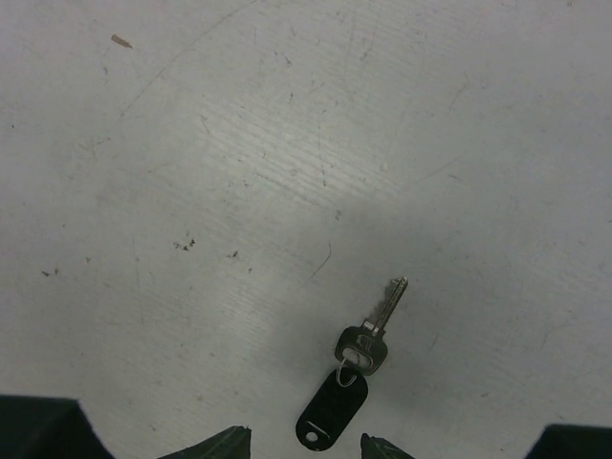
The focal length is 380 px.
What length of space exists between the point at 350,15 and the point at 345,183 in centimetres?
7.4

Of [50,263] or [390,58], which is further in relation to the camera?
[50,263]

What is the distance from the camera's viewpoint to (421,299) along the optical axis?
0.581ft

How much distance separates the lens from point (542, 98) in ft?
0.526

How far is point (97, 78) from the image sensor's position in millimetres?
181

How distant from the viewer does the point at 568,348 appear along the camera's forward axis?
0.565 feet

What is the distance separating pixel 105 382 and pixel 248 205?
12.6 cm

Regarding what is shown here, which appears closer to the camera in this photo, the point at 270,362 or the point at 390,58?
the point at 390,58

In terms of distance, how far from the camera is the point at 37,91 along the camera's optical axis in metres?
0.185

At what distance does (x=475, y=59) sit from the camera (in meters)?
0.161

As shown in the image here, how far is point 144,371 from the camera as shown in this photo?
0.649ft

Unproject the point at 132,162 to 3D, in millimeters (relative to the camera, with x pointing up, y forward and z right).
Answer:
(33, 184, -85)

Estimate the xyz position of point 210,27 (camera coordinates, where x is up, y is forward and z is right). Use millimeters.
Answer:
(93, 172, -43)

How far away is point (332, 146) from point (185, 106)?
73mm

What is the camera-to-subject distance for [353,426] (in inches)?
7.43

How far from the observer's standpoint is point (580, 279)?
0.551 ft

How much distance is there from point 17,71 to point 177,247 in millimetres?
118

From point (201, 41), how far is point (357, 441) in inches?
8.24

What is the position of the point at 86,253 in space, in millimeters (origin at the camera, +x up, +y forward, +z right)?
(-13, 193, -113)

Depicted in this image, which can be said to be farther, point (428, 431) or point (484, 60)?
point (428, 431)

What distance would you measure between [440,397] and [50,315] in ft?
0.678
